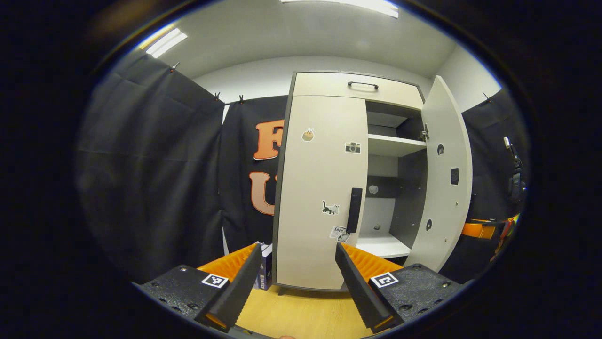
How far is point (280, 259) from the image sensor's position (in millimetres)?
450

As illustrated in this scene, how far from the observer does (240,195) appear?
117.9 cm

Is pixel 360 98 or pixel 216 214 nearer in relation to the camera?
pixel 360 98

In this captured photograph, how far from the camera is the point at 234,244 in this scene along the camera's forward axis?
1145mm

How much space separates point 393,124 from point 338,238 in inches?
25.32

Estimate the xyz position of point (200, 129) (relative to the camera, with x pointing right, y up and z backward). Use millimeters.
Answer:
(-769, 364, -934)

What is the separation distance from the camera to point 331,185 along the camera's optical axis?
1.420 feet

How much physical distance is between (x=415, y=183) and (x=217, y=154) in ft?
4.548

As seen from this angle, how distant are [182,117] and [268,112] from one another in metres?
0.706

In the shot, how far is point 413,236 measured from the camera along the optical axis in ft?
1.309

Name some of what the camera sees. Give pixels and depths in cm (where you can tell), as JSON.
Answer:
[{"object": "dark upright handle", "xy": [353, 210], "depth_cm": 38.5}, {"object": "wooden floor", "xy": [305, 310]}, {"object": "small box", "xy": [265, 268], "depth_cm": 50.1}, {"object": "shoe cabinet", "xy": [324, 89], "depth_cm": 47.6}]

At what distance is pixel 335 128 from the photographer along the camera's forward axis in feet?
1.476

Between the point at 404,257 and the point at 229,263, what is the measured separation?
61.8cm

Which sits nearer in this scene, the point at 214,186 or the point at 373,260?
the point at 373,260

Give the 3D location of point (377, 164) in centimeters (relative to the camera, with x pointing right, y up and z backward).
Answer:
(39.2, 4.2, -69.4)

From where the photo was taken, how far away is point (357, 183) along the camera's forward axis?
1.355ft

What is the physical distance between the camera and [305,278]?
421 millimetres

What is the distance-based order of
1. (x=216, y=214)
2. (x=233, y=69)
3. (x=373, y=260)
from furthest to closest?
(x=233, y=69) → (x=216, y=214) → (x=373, y=260)
